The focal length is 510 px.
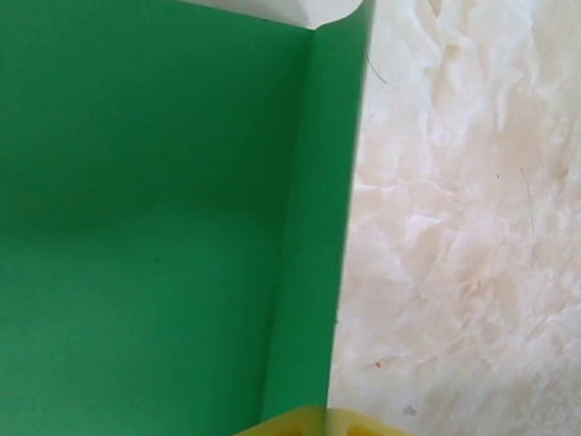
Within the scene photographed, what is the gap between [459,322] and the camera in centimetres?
24.9

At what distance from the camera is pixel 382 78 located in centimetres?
16.2

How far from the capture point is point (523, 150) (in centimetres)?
23.4

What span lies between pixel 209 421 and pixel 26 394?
0.06m

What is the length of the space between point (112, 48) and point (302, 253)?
0.214ft

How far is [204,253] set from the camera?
13.4cm

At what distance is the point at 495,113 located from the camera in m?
0.21

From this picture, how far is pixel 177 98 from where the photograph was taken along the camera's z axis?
0.12 m

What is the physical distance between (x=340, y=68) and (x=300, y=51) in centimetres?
2.0

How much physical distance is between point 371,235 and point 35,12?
0.12 m

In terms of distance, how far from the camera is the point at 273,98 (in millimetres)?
136

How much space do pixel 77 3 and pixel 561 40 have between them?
8.10 inches

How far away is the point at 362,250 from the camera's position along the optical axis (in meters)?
0.18

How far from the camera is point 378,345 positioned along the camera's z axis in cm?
21.0

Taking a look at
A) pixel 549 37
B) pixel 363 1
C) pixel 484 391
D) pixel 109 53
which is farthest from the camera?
pixel 484 391

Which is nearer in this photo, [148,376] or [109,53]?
[109,53]

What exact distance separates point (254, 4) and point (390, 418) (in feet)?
0.63

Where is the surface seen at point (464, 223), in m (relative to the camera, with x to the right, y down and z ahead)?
(0.078, 0.003, 0.222)

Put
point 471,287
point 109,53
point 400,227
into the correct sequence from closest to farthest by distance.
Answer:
point 109,53 → point 400,227 → point 471,287

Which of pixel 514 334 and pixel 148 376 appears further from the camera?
pixel 514 334

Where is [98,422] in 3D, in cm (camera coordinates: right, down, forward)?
(-5.0, 5.3, 13.0)

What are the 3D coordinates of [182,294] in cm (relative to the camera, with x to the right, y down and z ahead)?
(-2.8, 2.0, 13.3)

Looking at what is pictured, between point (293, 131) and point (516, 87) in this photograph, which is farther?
point (516, 87)
